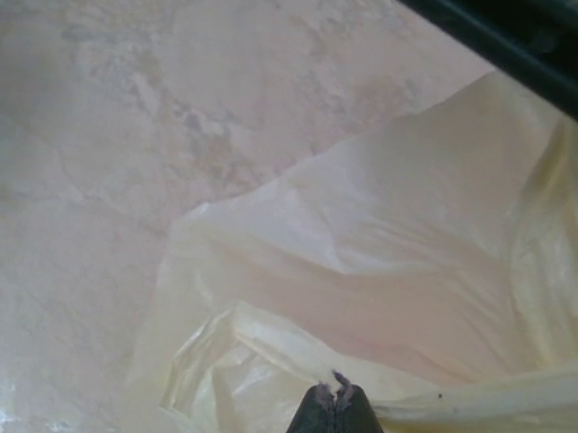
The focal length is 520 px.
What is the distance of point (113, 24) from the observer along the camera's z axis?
46.7 cm

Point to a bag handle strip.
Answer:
[569, 420]

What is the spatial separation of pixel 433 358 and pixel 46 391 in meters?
0.222

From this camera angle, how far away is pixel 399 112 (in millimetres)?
491

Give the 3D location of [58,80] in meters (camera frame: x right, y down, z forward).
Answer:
(-0.175, -0.103, 0.413)

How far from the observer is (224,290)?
12.99 inches

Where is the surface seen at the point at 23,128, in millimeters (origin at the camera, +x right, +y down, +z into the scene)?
(-185, -61, 378)

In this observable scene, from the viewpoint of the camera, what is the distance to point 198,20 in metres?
0.498

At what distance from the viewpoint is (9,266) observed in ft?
1.038

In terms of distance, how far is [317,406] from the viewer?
77mm

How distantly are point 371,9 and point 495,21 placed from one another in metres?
0.555

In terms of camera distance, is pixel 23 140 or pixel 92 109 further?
pixel 92 109

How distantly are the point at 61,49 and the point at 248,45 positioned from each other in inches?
6.26

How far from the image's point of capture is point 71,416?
0.275m

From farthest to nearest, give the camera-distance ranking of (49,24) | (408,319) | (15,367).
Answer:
(49,24)
(408,319)
(15,367)

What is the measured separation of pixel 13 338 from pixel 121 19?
300 millimetres

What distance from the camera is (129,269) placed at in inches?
13.11

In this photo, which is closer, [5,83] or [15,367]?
[15,367]
